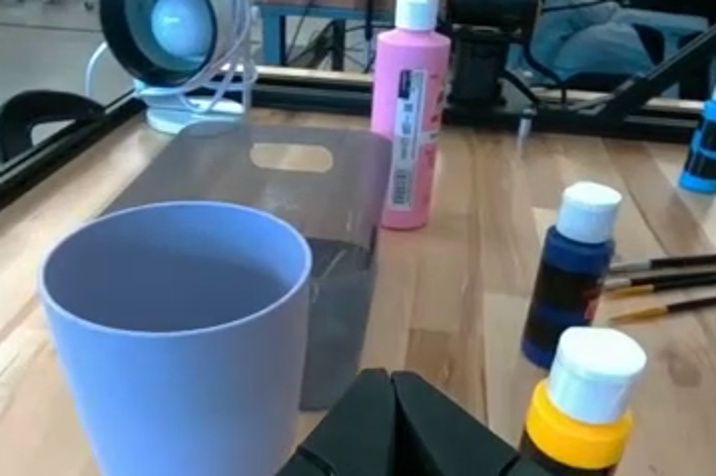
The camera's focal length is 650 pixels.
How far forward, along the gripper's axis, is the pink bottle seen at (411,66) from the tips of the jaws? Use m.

about 0.366 m

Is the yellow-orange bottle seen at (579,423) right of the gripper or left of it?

right

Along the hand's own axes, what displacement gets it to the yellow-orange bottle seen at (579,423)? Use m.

0.069 m right / 0.053 m down / 0.086 m forward

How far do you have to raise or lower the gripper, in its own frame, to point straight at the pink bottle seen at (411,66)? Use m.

0.055 m up

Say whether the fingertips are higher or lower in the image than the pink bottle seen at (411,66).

lower

